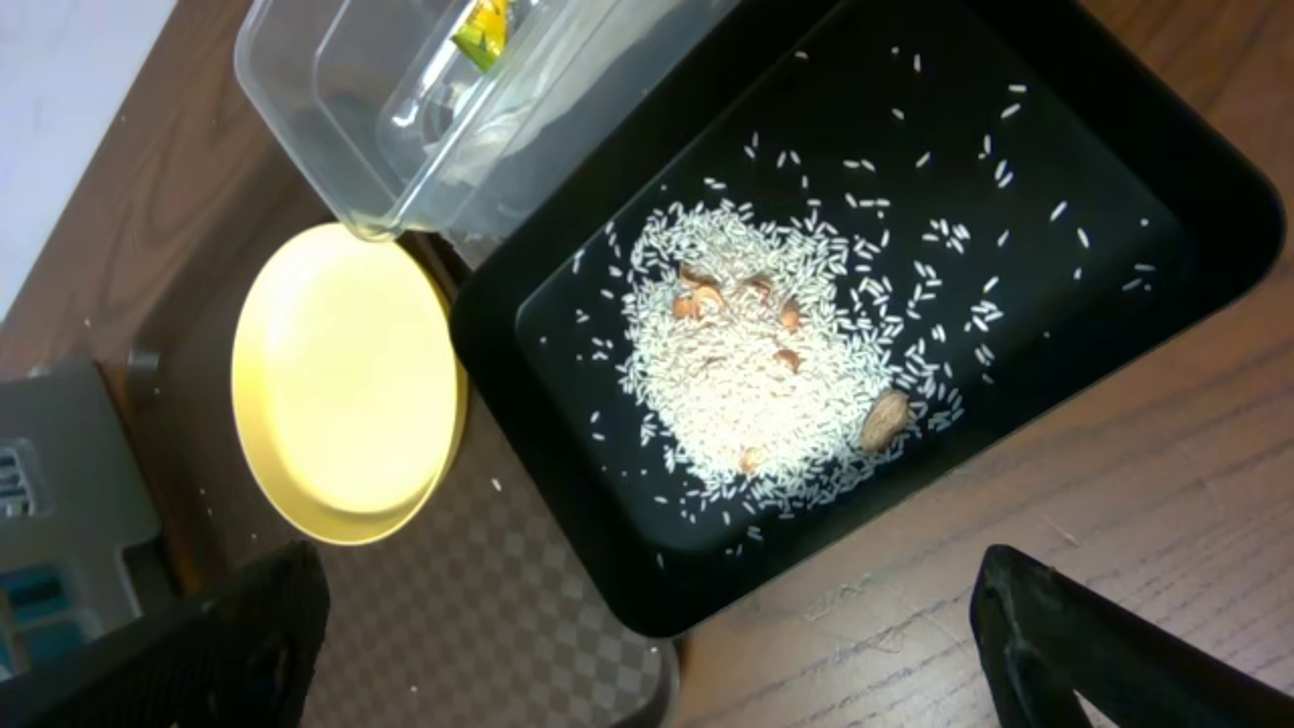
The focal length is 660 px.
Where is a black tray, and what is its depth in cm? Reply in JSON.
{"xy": [797, 77], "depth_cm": 28.3}
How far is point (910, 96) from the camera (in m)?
0.26
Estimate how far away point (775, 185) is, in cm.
28.8
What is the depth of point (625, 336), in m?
0.32
